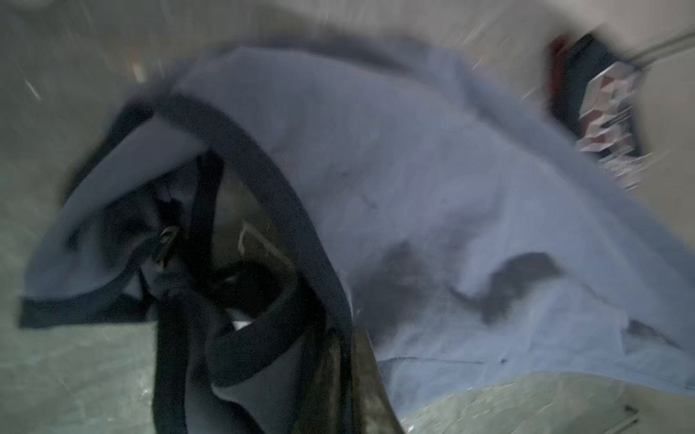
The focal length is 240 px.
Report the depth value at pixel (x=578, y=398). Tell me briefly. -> Maybe 423 mm.
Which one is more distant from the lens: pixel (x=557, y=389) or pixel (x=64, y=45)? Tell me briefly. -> Pixel (x=557, y=389), I'd say.
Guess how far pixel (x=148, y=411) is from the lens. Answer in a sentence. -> Pixel (x=148, y=411) sits about 182 mm away.
